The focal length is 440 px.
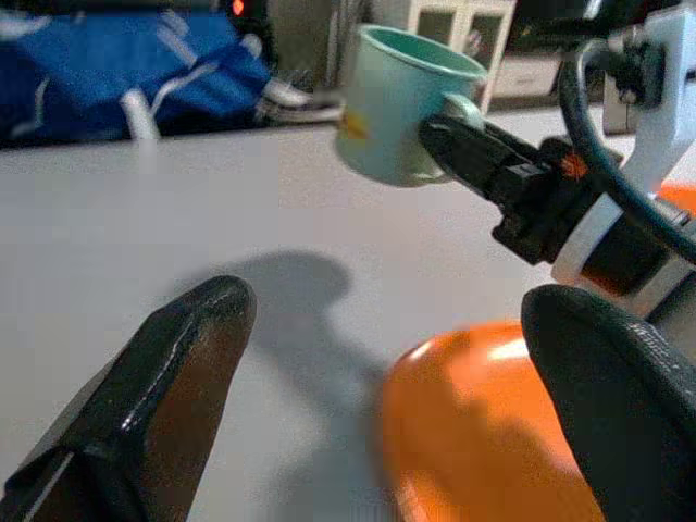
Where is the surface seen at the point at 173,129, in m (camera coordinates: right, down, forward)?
(-0.243, -0.179, 0.598)

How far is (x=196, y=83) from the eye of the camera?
60.5 cm

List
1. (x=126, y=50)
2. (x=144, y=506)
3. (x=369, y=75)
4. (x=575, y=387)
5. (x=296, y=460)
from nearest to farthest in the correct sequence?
(x=144, y=506), (x=575, y=387), (x=296, y=460), (x=369, y=75), (x=126, y=50)

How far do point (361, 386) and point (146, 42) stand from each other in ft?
1.782

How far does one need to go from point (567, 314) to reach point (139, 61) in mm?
616

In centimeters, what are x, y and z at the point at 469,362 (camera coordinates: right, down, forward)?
(7.2, 6.2, 27.1)

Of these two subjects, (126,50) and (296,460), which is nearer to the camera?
(296,460)

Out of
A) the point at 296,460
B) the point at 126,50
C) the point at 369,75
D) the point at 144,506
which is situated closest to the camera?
the point at 144,506

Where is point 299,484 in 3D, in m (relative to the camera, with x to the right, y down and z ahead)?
(-0.025, 0.104, 0.207)

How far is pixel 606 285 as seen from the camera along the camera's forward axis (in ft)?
0.647

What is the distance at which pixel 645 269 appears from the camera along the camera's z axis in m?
0.183

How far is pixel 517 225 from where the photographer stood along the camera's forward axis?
0.739ft

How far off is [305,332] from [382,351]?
53 millimetres

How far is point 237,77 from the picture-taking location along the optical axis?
65.8 centimetres

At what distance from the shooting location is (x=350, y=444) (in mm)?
227

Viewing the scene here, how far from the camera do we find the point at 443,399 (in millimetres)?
245

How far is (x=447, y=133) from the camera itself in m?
0.249

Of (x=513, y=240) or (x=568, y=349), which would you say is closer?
(x=568, y=349)

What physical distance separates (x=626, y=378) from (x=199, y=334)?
6.9cm

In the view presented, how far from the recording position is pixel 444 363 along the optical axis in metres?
0.267

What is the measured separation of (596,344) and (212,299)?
69 millimetres

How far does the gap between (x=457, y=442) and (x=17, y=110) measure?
588mm
